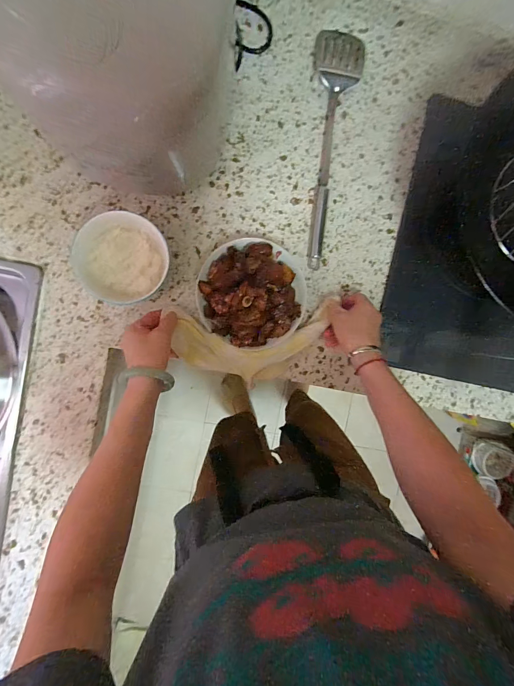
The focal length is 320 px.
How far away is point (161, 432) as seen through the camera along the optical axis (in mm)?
1296

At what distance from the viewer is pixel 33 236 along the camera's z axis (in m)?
0.477

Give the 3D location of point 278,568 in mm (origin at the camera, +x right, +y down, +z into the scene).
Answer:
(17, 182, 260)

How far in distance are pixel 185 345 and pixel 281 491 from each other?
24.8 centimetres

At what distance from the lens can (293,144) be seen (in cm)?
51.0

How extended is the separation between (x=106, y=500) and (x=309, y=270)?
42.1 cm

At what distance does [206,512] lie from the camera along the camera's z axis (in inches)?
18.01

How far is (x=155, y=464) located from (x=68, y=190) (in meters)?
1.069

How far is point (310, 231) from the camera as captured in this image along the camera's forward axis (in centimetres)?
52.1

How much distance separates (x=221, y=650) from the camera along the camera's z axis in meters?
0.205

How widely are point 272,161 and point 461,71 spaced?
0.355 m

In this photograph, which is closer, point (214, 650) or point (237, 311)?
point (214, 650)

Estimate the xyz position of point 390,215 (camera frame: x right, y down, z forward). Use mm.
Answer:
(222, -211, 533)

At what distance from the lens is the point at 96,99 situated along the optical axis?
1.233ft

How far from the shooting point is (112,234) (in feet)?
1.472

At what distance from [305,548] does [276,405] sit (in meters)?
1.126

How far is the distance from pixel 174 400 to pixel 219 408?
0.601 feet

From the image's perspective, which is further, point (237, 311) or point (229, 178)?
point (229, 178)

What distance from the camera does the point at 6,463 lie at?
49.3 centimetres

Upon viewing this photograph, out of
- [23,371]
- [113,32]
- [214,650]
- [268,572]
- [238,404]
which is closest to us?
[214,650]

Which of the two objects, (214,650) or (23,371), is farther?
(23,371)

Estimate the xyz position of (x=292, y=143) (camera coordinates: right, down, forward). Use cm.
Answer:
(5.6, -31.6, 50.9)

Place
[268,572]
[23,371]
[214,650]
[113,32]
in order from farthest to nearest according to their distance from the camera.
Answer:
[23,371], [113,32], [268,572], [214,650]
